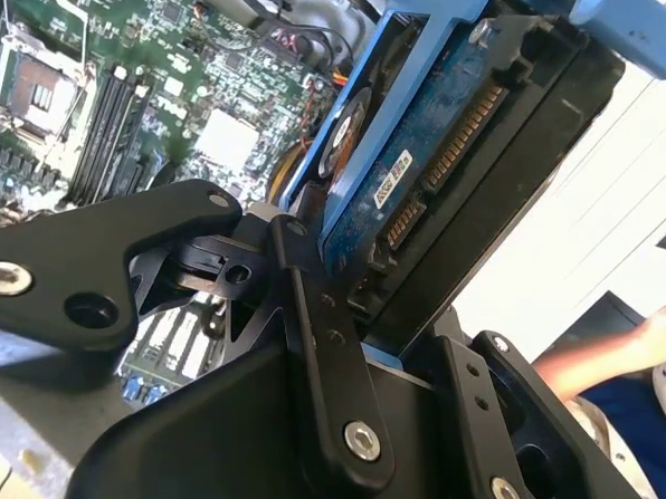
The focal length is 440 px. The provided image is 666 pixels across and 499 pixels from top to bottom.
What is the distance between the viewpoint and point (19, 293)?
0.063 m

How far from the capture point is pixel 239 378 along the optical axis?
0.074 metres

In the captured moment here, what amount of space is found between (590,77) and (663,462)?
3.328ft

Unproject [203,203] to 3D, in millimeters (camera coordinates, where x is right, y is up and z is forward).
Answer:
(-30, 11, 104)

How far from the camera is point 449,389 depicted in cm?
9.2

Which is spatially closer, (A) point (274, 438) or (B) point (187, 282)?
(A) point (274, 438)

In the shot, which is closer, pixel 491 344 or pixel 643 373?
pixel 491 344

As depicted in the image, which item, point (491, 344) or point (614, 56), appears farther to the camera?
point (491, 344)

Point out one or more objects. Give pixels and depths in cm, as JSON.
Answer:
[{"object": "disk", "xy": [447, 166], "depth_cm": 9.7}]

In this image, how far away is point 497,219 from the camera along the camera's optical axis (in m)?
0.096

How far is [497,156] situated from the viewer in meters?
0.091

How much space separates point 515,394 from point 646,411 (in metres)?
1.037

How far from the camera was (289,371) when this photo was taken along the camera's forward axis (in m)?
0.079

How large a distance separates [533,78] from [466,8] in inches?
1.23

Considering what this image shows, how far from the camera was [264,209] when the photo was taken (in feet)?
0.419

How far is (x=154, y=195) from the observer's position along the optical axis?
98 millimetres

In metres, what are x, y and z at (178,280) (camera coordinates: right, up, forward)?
(-0.036, -0.007, 0.104)
